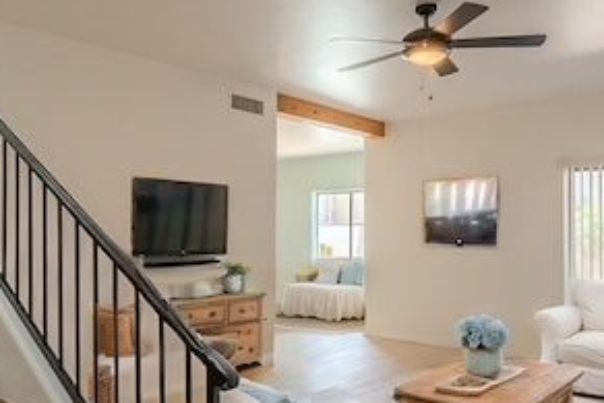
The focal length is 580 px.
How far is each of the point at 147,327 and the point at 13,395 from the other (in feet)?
7.46

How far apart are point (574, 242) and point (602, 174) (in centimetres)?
74

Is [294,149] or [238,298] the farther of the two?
[294,149]

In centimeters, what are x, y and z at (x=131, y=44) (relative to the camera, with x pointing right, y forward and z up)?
(-135, 449, 122)

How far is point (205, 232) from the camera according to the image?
526 cm

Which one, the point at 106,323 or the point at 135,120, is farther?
the point at 135,120

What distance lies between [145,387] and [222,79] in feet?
9.52

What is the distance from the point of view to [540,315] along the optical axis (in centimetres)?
533

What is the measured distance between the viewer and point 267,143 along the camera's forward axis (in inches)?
235

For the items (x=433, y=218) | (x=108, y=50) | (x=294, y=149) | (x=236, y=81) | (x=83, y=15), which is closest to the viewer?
(x=83, y=15)

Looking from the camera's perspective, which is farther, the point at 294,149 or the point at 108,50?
the point at 294,149

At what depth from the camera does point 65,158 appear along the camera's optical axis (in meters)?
4.25

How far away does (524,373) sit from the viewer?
3.67 m

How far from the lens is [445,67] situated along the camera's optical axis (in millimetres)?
3935

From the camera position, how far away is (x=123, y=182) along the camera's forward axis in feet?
15.2

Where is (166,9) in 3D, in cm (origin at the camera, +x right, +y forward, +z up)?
(-91, 381, 125)

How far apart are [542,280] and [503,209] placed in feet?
2.80

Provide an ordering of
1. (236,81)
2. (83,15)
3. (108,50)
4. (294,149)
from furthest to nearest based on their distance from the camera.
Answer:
(294,149) → (236,81) → (108,50) → (83,15)

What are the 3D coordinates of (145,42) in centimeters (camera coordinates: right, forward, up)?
(-123, 446, 122)

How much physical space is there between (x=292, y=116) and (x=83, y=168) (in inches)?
105

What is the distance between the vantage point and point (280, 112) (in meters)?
6.25

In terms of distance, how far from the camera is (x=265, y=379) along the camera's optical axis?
17.1 feet

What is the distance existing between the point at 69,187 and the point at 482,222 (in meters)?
4.59
